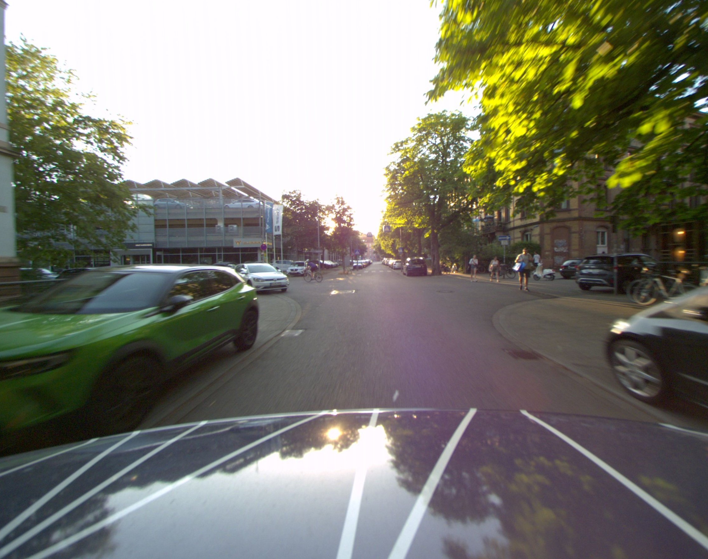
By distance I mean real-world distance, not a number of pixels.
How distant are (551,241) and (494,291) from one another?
53.1 feet

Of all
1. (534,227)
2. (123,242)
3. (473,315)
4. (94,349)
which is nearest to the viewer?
(94,349)

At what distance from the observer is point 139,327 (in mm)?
3197

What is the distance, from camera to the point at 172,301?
5231 millimetres

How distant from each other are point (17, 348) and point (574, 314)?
10.2 metres

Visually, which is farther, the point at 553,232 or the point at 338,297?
the point at 553,232

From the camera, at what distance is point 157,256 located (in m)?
34.2

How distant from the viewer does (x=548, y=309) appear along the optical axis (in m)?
8.46

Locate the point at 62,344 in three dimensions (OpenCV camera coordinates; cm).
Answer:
(-250, 55, 273)

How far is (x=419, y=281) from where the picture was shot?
64.6 feet

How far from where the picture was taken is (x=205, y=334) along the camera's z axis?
4.08 meters

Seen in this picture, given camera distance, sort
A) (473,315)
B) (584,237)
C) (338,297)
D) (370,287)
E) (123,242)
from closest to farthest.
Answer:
(473,315) < (338,297) < (370,287) < (123,242) < (584,237)

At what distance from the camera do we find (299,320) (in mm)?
8439

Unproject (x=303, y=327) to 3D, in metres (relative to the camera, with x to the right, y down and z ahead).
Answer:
(-1.26, 1.22, 7.55)

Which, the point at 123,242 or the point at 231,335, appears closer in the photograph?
the point at 231,335

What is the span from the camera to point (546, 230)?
2394cm

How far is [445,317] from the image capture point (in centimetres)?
786

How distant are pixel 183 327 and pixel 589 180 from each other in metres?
14.4

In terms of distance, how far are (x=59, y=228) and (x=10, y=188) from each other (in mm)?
10135

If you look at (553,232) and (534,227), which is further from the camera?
(534,227)

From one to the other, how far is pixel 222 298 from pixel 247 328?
864 millimetres

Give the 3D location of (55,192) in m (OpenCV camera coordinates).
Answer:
(-15.07, -4.45, 15.71)

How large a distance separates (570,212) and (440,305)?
21342 millimetres
